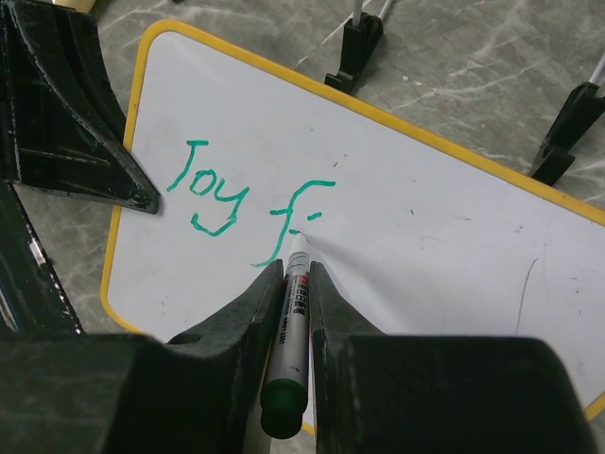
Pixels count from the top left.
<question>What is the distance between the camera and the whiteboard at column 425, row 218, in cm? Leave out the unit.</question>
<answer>18.5</answer>
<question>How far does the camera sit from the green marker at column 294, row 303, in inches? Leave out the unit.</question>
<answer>4.6</answer>
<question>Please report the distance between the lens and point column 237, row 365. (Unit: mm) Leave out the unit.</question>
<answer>62</answer>
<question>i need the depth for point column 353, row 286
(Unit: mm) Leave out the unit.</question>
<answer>206</answer>
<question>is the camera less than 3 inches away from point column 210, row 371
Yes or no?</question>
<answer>yes</answer>
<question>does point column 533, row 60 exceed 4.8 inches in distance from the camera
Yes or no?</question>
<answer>yes</answer>
